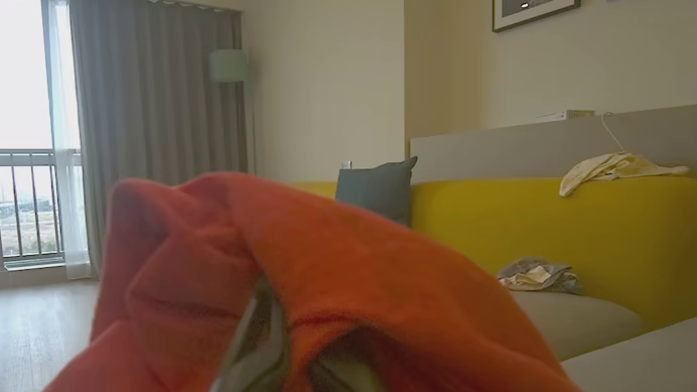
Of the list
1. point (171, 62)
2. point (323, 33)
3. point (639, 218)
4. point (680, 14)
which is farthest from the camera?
point (171, 62)

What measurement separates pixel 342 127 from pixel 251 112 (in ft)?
3.978

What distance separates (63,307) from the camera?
8.285ft

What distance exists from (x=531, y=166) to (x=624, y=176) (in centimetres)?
39.9

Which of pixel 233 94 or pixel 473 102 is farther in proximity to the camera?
pixel 233 94

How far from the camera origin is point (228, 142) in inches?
148.62

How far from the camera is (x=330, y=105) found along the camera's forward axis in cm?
297.8

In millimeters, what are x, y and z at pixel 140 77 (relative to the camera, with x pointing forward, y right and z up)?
(3397, -1449, 827)

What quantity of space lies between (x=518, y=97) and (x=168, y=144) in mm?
2386

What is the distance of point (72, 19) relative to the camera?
124.21 inches

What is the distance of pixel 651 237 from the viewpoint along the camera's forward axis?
49.31 inches

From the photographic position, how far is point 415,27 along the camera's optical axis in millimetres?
2481

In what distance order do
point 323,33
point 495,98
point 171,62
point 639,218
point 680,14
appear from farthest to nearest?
point 171,62 > point 323,33 > point 495,98 > point 680,14 > point 639,218

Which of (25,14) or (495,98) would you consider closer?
(495,98)

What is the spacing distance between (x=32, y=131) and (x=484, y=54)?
112.83 inches

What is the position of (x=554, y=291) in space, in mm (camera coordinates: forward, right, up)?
(1300, 528, -248)

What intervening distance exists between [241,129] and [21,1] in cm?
166.9

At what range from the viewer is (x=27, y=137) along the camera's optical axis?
10.410 ft

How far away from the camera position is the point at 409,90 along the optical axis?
2469mm

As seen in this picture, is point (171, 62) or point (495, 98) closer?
point (495, 98)

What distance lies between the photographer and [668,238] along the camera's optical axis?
48.37 inches

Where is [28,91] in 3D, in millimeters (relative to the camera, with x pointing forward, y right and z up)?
(3172, -2129, 702)

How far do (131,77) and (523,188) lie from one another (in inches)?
111.03
